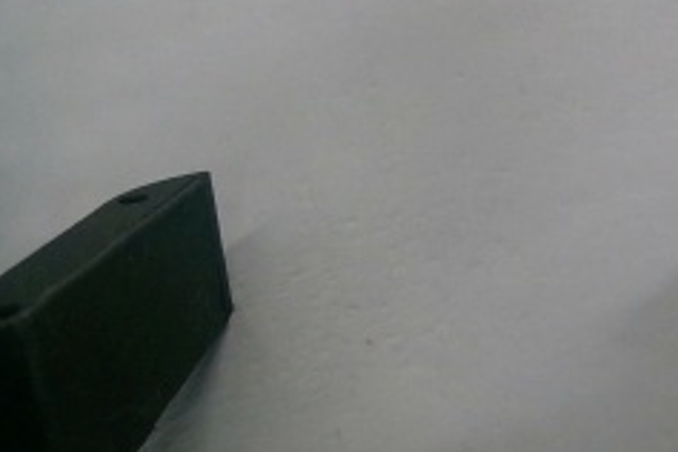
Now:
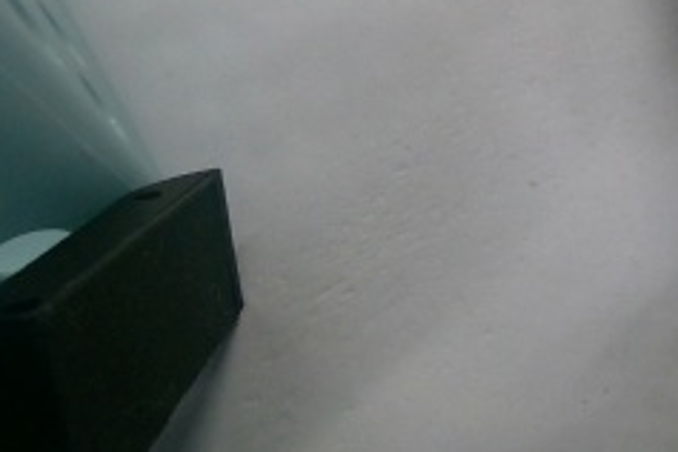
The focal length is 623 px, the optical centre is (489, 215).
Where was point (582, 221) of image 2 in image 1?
[416, 395]
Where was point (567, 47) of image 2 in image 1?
[443, 177]
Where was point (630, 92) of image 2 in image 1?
[504, 239]
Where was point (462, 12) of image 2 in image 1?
[334, 126]
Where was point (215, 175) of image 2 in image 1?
on the gripper
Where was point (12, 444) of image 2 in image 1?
on the gripper
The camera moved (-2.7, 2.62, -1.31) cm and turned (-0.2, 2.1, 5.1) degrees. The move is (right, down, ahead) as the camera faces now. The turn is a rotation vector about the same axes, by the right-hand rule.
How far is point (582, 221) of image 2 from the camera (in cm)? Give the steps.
In image 1: (416, 395)
Lens distortion: small
With the camera's turn undone = (416, 395) rotated by (0.2, -2.1, -5.1) degrees = (409, 400)
Disparity in y = 400 − 221 = 179 px
Pixels from centre = 400 − 215 = 185 px
Depth = (focal length × move down − pixels from centre × move ahead) ÷ disparity = (623 × 2.62 − 185 × (-1.31)) ÷ 179 = (1632.26 − (-242.35)) ÷ 179 = 1874.61 ÷ 179 = 10.5 cm
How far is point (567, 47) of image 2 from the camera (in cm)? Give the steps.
In image 1: (443, 177)
Lens distortion: small
With the camera's turn undone = (443, 177) rotated by (0.2, -2.1, -5.1) degrees = (417, 180)
Disparity in x = 417 − 567 = -150 px
Pixels from centre = 417 − 489 = -72 px
Depth = (focal length × move right − pixels from centre × move ahead) ÷ disparity = (623 × (-2.7) − (-72) × (-1.31)) ÷ (-150) = (-1682.1 − 94.32) ÷ (-150) = -1776.42 ÷ (-150) = 11.8 cm
